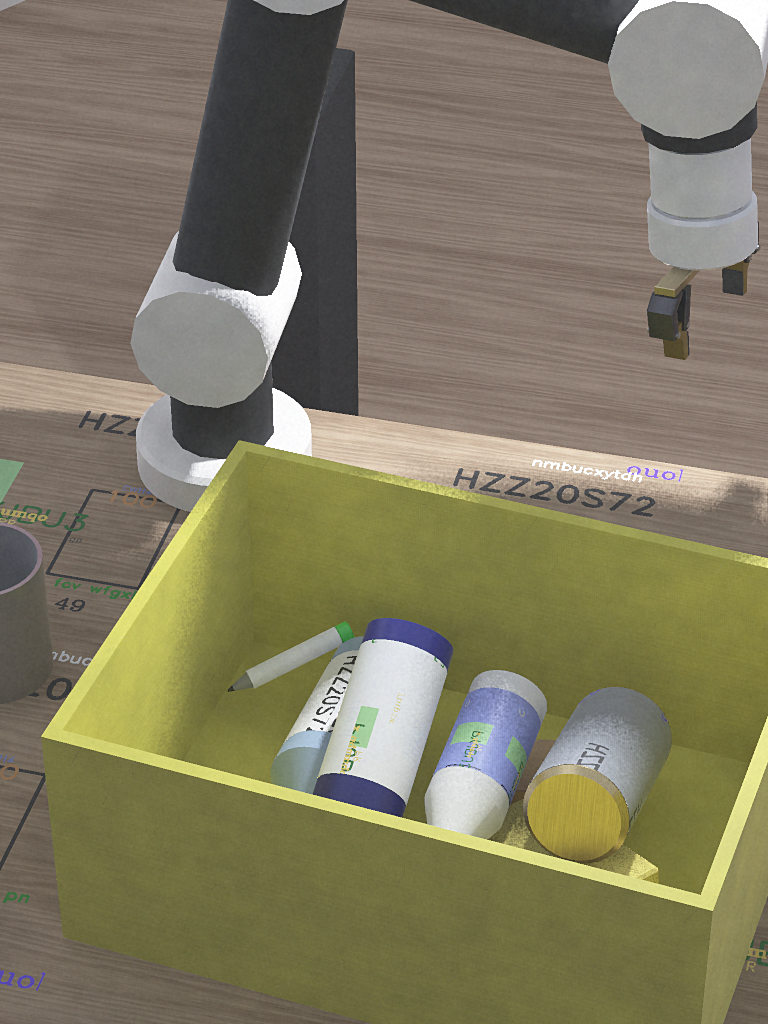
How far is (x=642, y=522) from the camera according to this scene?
6.649 feet

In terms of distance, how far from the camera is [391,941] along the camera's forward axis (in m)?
1.606

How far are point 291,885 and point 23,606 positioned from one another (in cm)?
33.2

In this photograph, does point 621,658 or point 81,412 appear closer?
point 621,658

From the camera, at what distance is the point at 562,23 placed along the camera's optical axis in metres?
1.768

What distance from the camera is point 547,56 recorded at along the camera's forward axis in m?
4.324

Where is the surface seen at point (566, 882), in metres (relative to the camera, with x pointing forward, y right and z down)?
(1.525, 0.100, 0.203)

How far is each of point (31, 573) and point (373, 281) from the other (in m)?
2.049

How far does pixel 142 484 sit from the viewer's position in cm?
206.3

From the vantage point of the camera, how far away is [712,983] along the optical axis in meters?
1.566

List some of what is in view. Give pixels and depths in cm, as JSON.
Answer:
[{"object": "can", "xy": [597, 775], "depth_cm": 165.1}, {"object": "bottle", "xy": [485, 754], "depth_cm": 169.5}]

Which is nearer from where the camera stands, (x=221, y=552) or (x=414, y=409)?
(x=221, y=552)

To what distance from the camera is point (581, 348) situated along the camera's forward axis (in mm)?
3715

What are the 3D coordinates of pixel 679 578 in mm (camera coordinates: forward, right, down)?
(1752, 186, 42)

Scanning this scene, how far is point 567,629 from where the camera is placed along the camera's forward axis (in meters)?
1.811

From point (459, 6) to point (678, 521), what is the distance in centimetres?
44.9

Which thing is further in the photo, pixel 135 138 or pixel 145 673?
pixel 135 138

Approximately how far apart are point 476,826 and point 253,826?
157mm
